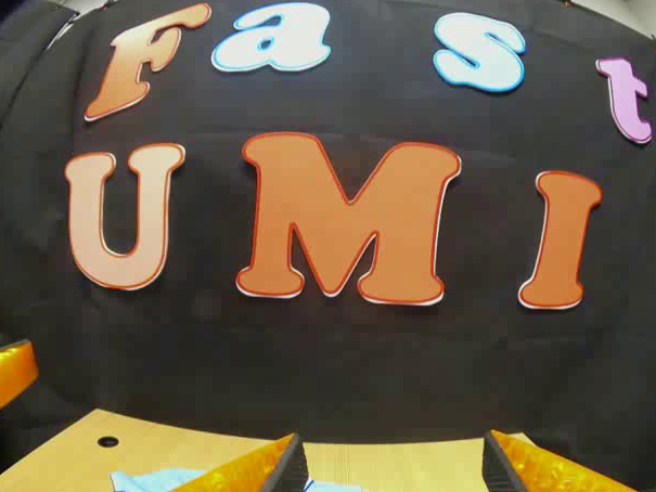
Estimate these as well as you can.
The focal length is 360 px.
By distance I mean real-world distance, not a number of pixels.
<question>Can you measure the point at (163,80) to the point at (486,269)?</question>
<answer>71 centimetres</answer>
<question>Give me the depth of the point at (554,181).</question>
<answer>52 centimetres</answer>
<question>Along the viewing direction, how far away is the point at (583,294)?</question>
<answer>55 centimetres</answer>
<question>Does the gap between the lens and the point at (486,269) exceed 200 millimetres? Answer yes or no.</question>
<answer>yes</answer>
